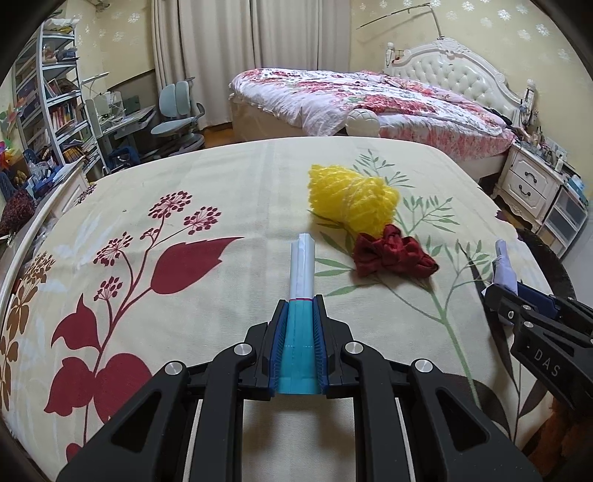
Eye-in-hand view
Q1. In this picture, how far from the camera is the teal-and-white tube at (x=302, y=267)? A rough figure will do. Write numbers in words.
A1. One hundred twenty-seven millimetres.

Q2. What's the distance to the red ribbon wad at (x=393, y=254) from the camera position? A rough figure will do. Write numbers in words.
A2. One hundred forty-six millimetres.

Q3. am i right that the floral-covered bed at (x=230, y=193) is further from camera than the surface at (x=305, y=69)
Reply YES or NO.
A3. NO.

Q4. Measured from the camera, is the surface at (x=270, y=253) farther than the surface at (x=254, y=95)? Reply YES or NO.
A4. NO.

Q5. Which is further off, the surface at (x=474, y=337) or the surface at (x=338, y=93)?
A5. The surface at (x=338, y=93).

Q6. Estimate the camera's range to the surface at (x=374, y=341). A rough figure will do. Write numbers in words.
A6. One hundred twenty-six millimetres.

